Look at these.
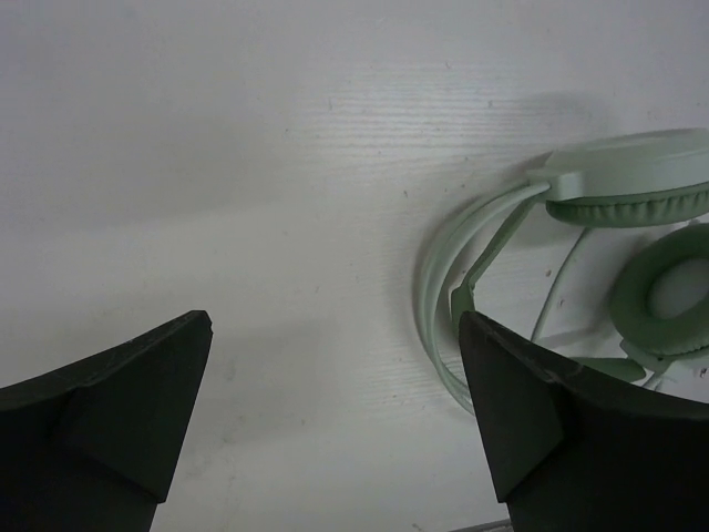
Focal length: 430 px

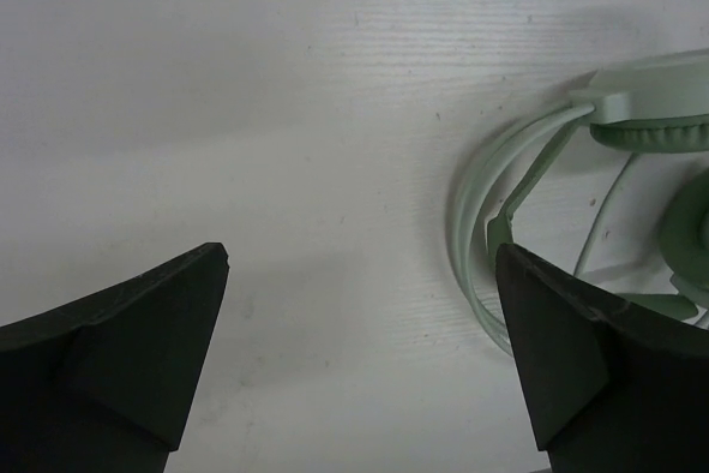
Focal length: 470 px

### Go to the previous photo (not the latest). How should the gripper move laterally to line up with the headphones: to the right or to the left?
Right

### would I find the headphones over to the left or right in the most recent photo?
Right

